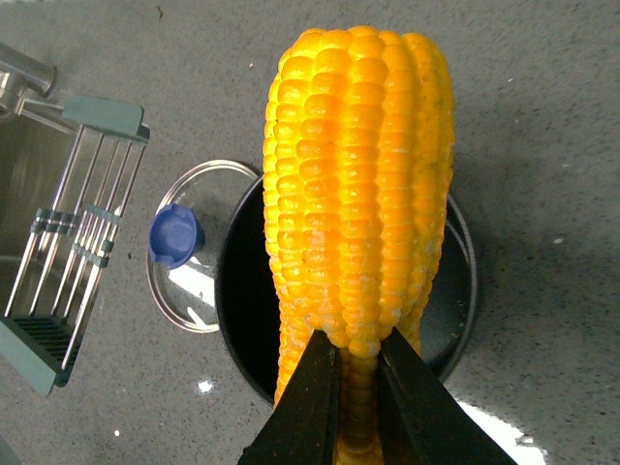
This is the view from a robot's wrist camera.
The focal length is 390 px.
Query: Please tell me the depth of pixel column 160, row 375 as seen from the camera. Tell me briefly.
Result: The camera is separated from pixel column 160, row 375 by 40.0 centimeters.
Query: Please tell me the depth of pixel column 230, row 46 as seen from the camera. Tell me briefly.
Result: The camera is separated from pixel column 230, row 46 by 43.4 centimeters.
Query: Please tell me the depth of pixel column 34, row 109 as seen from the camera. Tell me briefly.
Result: The camera is separated from pixel column 34, row 109 by 64.0 centimeters.
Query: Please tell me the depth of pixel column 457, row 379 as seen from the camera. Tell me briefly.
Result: The camera is separated from pixel column 457, row 379 by 26.4 centimeters.
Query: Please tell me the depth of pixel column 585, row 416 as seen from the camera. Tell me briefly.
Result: The camera is separated from pixel column 585, row 416 by 22.7 centimeters.
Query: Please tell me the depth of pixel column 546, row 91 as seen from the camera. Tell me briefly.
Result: The camera is separated from pixel column 546, row 91 by 26.5 centimeters.
